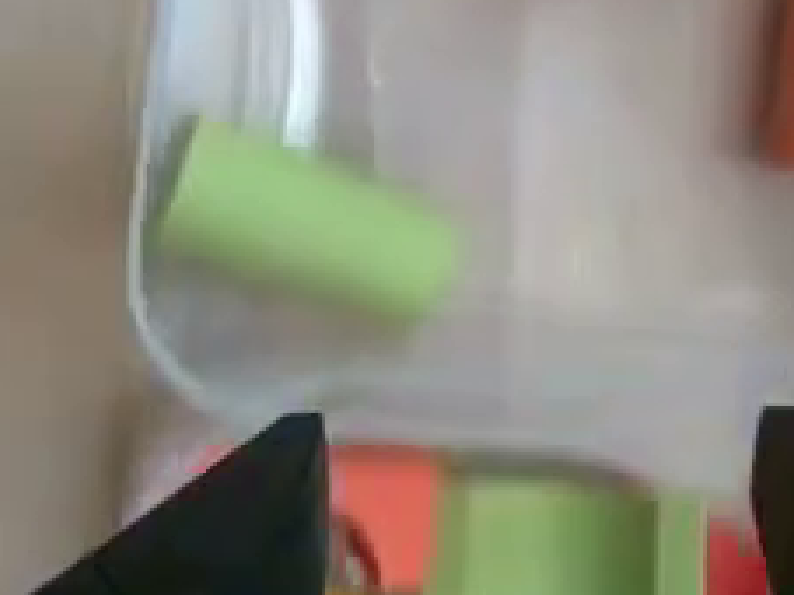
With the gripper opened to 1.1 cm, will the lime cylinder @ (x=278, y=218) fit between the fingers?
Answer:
nope
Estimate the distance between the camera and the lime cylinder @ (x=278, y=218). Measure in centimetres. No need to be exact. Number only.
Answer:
23
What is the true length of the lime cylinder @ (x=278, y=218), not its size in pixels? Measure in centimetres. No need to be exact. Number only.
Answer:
6
